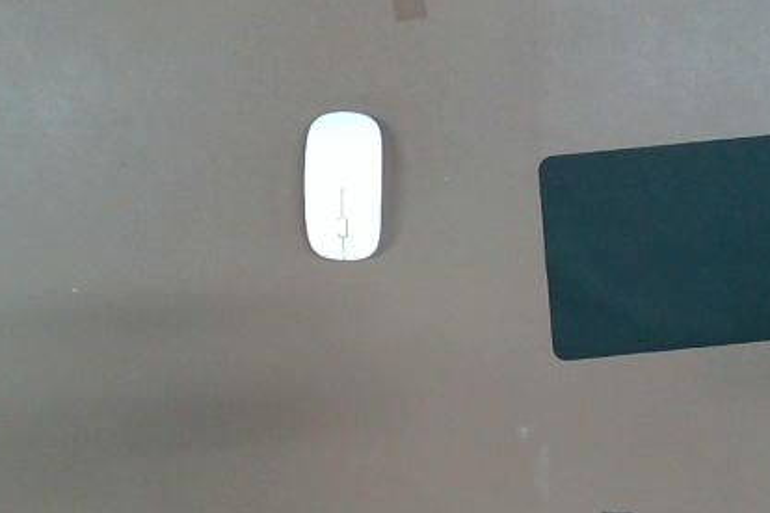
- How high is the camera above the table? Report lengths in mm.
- 561 mm.
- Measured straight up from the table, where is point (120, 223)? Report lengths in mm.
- 0 mm.
